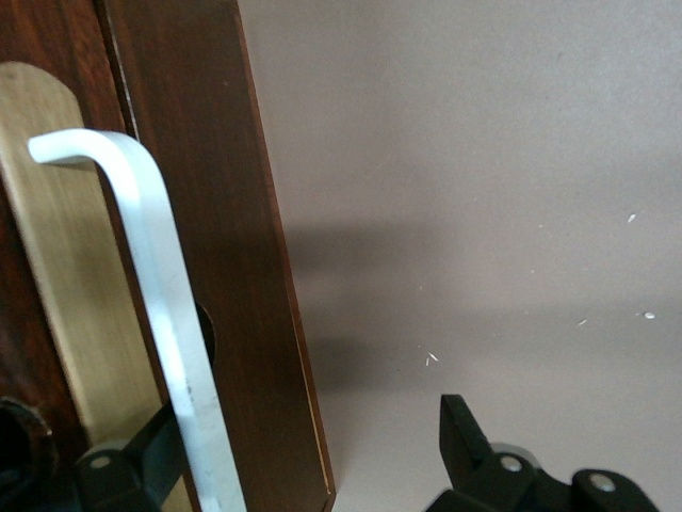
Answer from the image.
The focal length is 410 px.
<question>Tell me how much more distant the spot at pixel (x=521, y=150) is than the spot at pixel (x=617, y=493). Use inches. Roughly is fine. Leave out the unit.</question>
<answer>5</answer>
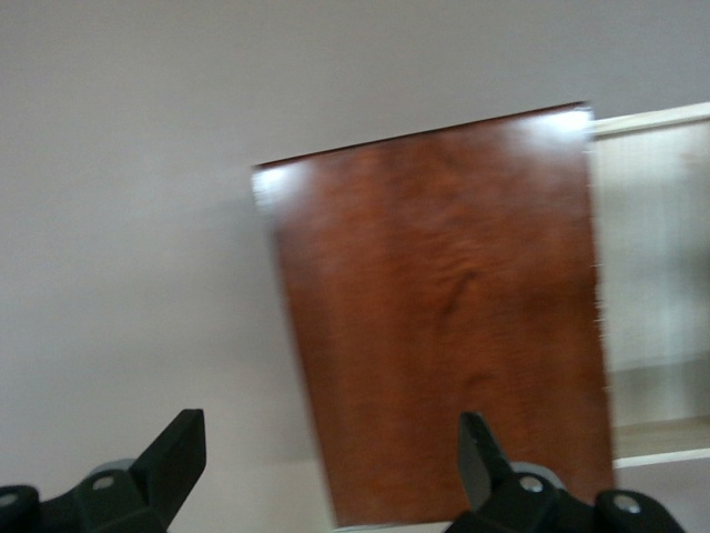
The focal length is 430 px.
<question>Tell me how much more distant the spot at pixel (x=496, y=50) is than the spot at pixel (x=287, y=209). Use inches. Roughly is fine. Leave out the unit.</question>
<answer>6</answer>
